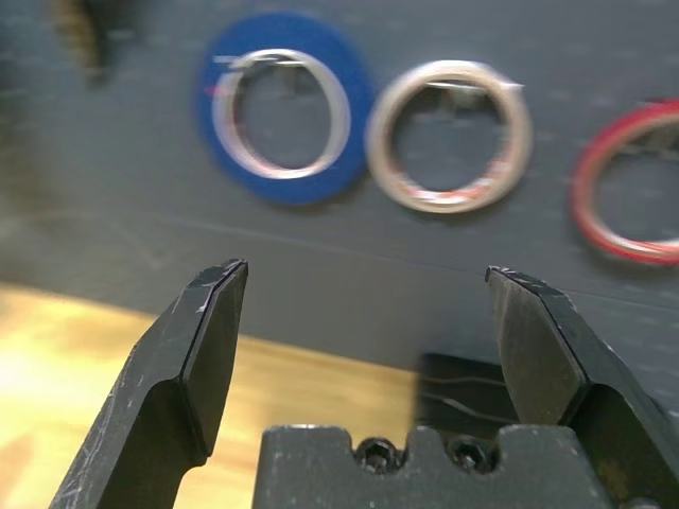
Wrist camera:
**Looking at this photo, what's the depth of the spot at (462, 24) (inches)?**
Approximately 8.9 in.

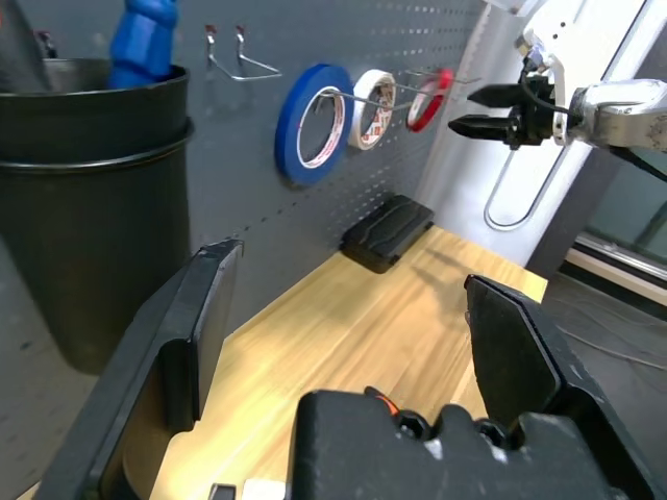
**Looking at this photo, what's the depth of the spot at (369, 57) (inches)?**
Approximately 17.3 in.

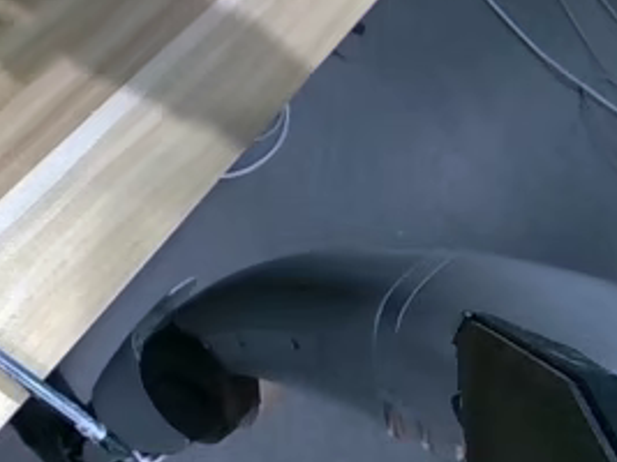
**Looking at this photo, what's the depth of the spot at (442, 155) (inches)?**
Approximately 57.9 in.

